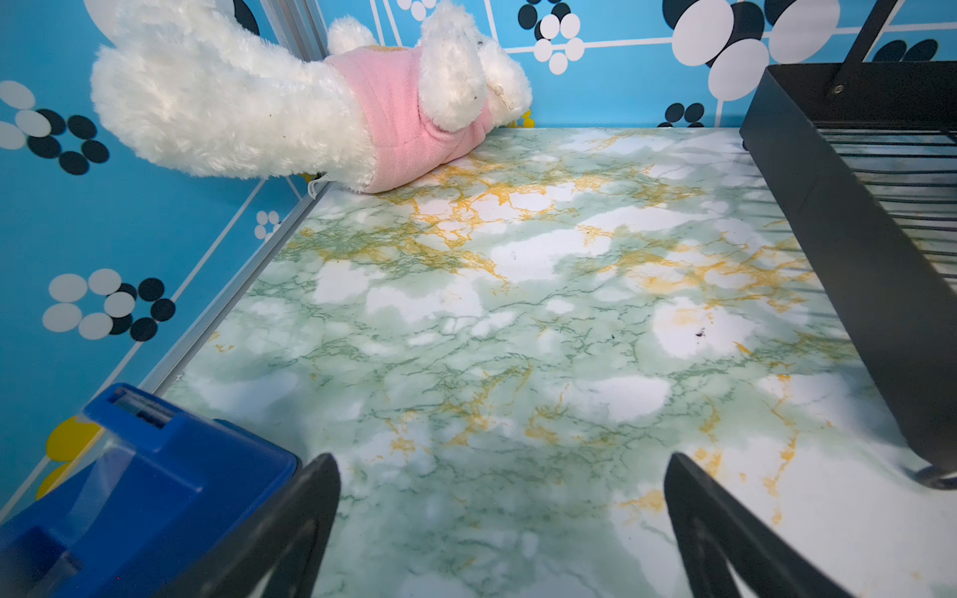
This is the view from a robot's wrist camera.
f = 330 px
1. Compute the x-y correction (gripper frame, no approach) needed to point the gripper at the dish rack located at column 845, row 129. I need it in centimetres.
right by 31.6, up by 6.7
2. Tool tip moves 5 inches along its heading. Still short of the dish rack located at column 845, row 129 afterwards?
yes
